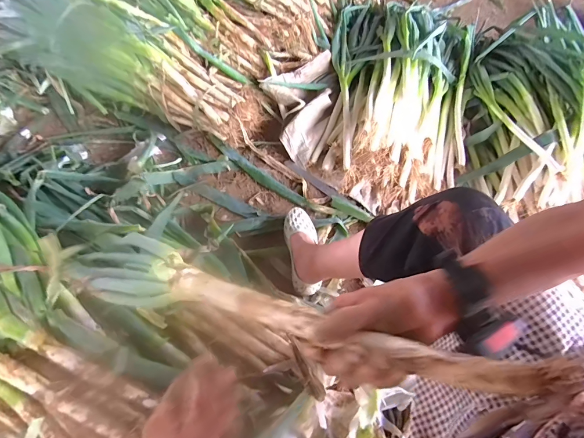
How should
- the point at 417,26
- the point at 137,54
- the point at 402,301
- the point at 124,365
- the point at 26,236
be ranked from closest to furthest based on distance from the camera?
the point at 402,301 → the point at 124,365 → the point at 26,236 → the point at 137,54 → the point at 417,26

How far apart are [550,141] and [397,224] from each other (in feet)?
2.066

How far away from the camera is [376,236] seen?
1.957 ft

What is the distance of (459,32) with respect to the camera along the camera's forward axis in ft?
3.908

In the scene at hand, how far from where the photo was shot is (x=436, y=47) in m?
1.143

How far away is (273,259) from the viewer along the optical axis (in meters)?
0.884

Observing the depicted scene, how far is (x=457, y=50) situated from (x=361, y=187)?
0.740 m

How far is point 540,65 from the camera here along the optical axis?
3.121ft

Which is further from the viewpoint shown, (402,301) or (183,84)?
(183,84)

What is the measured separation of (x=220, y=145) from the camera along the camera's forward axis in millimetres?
1119

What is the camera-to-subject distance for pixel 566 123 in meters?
0.838

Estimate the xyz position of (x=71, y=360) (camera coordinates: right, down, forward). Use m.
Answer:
(-0.394, 0.254, 0.646)

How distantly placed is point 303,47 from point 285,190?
629 millimetres

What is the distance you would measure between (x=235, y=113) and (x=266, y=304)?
84.4cm

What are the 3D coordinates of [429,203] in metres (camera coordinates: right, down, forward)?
(0.225, -0.025, 0.507)

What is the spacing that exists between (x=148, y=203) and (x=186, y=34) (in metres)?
0.622

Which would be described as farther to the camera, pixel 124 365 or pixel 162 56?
pixel 162 56

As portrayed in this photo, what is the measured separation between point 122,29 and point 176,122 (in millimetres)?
309

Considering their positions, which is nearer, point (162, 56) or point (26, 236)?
point (26, 236)

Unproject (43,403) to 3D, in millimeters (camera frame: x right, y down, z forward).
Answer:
(-416, 312, 615)

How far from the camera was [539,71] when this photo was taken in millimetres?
949

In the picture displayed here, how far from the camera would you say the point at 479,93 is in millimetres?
1043

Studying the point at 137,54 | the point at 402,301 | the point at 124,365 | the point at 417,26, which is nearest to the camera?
the point at 402,301
